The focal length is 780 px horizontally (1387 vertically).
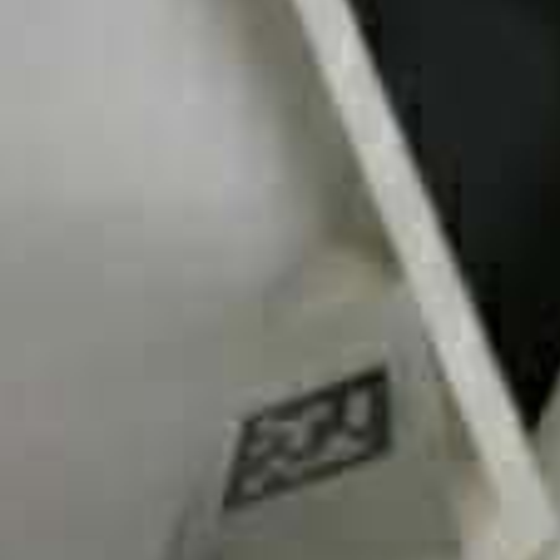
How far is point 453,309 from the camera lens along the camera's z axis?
0.407ft

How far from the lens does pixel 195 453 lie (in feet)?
0.52

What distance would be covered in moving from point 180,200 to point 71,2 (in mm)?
28

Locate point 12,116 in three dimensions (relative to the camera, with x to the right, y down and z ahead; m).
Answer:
(-0.051, -0.017, 0.154)

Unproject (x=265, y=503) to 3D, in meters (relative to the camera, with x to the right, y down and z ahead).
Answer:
(-0.002, 0.014, 0.085)

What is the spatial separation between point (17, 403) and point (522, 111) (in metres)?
0.10

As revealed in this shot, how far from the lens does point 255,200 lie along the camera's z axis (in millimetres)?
151

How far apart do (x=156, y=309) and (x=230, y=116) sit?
2.6 centimetres

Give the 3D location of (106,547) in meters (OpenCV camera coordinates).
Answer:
(-0.036, 0.032, 0.163)

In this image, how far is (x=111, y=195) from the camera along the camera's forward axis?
0.506ft

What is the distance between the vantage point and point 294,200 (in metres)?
0.15

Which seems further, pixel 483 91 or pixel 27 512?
pixel 27 512

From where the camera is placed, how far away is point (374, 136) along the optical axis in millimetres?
121

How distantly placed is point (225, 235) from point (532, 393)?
2.44 inches

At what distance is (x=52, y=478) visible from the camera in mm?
163

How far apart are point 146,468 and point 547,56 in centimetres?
9.0

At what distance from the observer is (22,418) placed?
0.16 m

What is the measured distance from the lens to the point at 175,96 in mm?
150

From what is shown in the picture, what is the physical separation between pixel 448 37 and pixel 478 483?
4.6 centimetres
